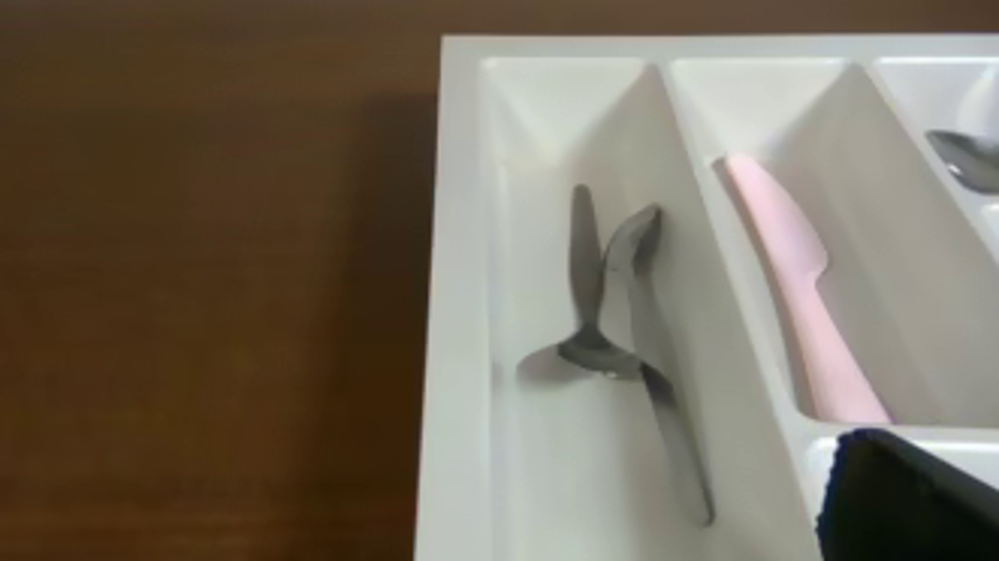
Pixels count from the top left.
> Which side of the fingers is the metal utensil at pixel 590,348 on, and how far over?
0.076 m to the right
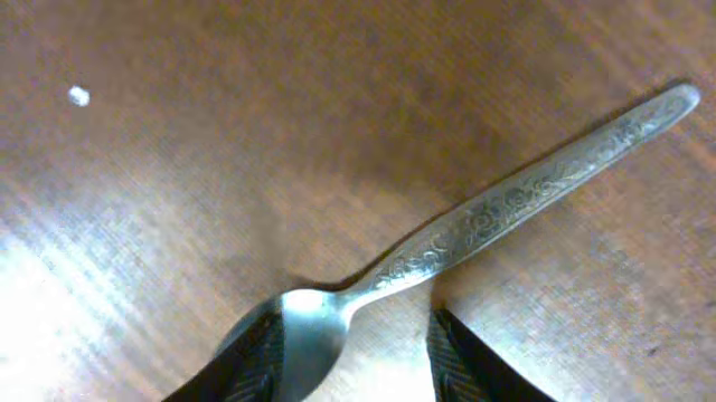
> Which side of the fingers is the metal utensil handle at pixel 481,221 on, and how far over?
0.025 m to the right
